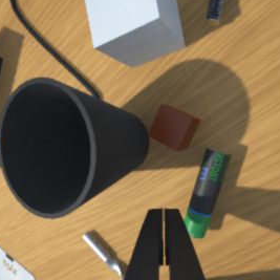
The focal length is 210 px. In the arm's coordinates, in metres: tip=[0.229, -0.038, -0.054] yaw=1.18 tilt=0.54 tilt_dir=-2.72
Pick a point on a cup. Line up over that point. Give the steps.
Cup: pixel (62, 147)
Where the gripper would land: (179, 201)
Gap right in the picture ≈ -0.084 m
Gap up in the picture ≈ 0.046 m
Picture right, in the arm's axes = (cos(yaw), sin(yaw)) = (cos(1.18), sin(1.18)) = (0.381, 0.925)
Picture up, in the arm's axes = (-sin(yaw), cos(yaw)) = (-0.925, 0.381)
Move = gap right * picture right + gap up * picture up = -0.084 * (0.381, 0.925) + 0.046 * (-0.925, 0.381) = (-0.075, -0.060) m
Goal = tip + move = (0.229, -0.038) + (-0.075, -0.060) = (0.154, -0.098) m
Length of the move = sqrt((-0.075)^2 + (-0.060)^2) = 0.096 m
Lined up already (within 0.02 m)? 0.096 >= 0.02, so no
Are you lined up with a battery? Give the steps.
Battery: pixel (206, 191)
Where the gripper would land: (179, 201)
Gap right in the picture ≈ 0.027 m
Gap up in the picture ≈ 0.016 m
Picture right, in the arm's axes = (cos(yaw), sin(yaw)) = (cos(1.18), sin(1.18)) = (0.381, 0.925)
Picture up, in the arm's axes = (-sin(yaw), cos(yaw)) = (-0.925, 0.381)
Move = gap right * picture right + gap up * picture up = 0.027 * (0.381, 0.925) + 0.016 * (-0.925, 0.381) = (-0.005, 0.031) m
Goal = tip + move = (0.229, -0.038) + (-0.005, 0.031) = (0.224, -0.007) m
Length of the move = sqrt((-0.005)^2 + 0.031^2) = 0.031 m
Lined up (within 0.02 m)? 0.031 >= 0.02, so no
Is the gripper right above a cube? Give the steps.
Cube: pixel (173, 127)
Where the gripper would land: (179, 201)
Gap right in the picture ≈ 0.005 m (measured parallel to the ground, though from here the point appears left of the landing spot)
Gap up in the picture ≈ 0.061 m
Picture right, in the arm's axes = (cos(yaw), sin(yaw)) = (cos(1.18), sin(1.18)) = (0.381, 0.925)
Picture up, in the arm's axes = (-sin(yaw), cos(yaw)) = (-0.925, 0.381)
Move = gap right * picture right + gap up * picture up = 0.005 * (0.381, 0.925) + 0.061 * (-0.925, 0.381) = (-0.055, 0.028) m
Goal = tip + move = (0.229, -0.038) + (-0.055, 0.028) = (0.174, -0.010) m
Length of the move = sqrt((-0.055)^2 + 0.028^2) = 0.062 m
Lined up (within 0.02 m)? 0.062 >= 0.02, so no
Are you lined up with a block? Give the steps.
Block: pixel (132, 6)
Where the gripper would land: (179, 201)
Gap right in the picture ≈ -0.010 m
Gap up in the picture ≈ 0.132 m
Picture right, in the arm's axes = (cos(yaw), sin(yaw)) = (cos(1.18), sin(1.18)) = (0.381, 0.925)
Picture up, in the arm's axes = (-sin(yaw), cos(yaw)) = (-0.925, 0.381)
Move = gap right * picture right + gap up * picture up = -0.010 * (0.381, 0.925) + 0.132 * (-0.925, 0.381) = (-0.126, 0.041) m
Goal = tip + move = (0.229, -0.038) + (-0.126, 0.041) = (0.103, 0.003) m
Length of the move = sqrt((-0.126)^2 + 0.041^2) = 0.133 m
Lined up (within 0.02 m)? 0.133 >= 0.02, so no
